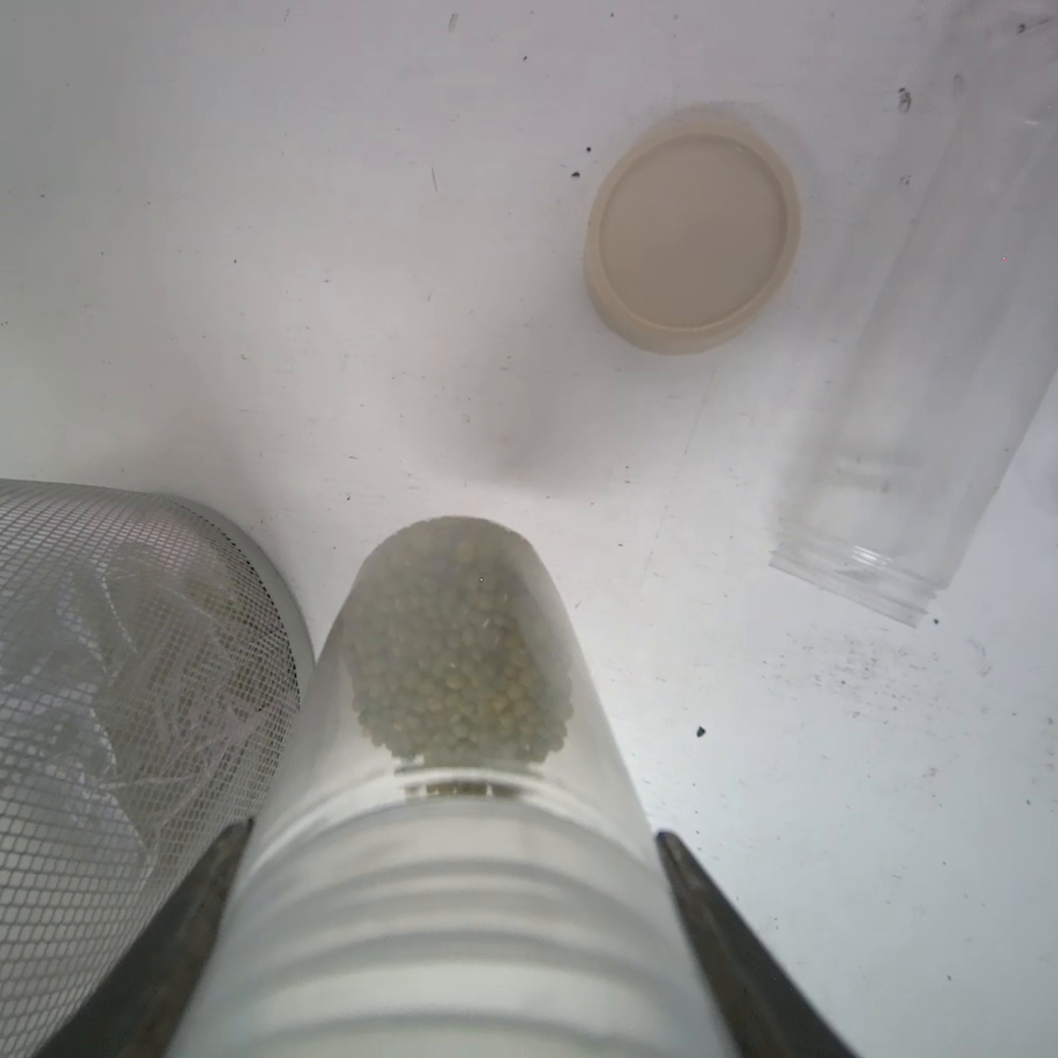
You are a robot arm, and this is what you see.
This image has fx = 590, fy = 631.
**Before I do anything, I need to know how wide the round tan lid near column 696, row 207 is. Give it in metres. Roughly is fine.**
0.08m.

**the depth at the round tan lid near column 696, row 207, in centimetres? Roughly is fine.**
24cm.

